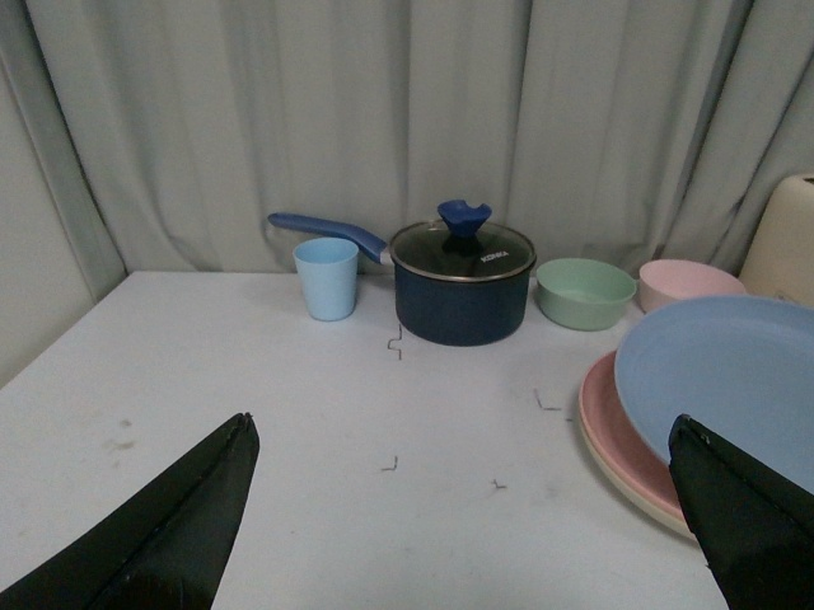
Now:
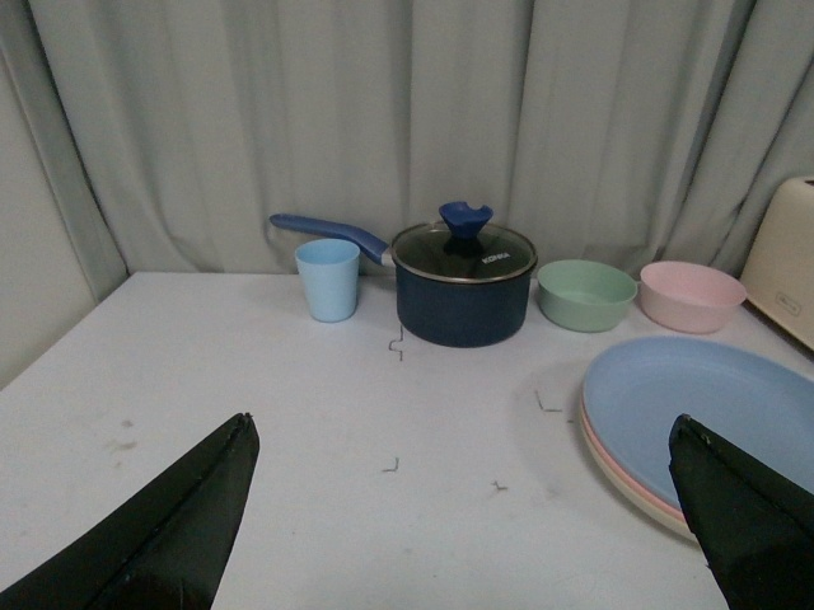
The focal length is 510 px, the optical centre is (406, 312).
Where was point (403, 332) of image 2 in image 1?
[402, 331]
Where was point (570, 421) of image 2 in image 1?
[569, 420]
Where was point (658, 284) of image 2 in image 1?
[657, 282]
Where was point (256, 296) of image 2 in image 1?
[254, 295]
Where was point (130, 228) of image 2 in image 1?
[128, 227]
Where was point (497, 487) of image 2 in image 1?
[496, 485]
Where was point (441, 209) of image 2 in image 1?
[440, 207]
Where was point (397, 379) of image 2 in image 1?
[396, 378]
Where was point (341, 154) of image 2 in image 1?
[339, 152]
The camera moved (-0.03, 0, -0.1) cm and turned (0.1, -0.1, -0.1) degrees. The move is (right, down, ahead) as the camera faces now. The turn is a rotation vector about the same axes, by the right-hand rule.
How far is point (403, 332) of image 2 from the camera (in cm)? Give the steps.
In image 1: (402, 331)
Lens distortion: small
Without the rotation = (402, 331) rotated by (-0.1, 0.1, 0.1) degrees = (403, 332)
Parallax in x = 403 - 403 = 0 px, too small to triangulate
Estimated depth ≈ 60.7 cm
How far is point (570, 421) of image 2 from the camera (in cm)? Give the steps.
In image 1: (569, 420)
Lens distortion: small
Without the rotation = (569, 420) rotated by (-0.1, 0.1, 0.1) degrees = (570, 421)
Parallax in x = 570 - 570 = 0 px, too small to triangulate
Estimated depth ≈ 47.5 cm
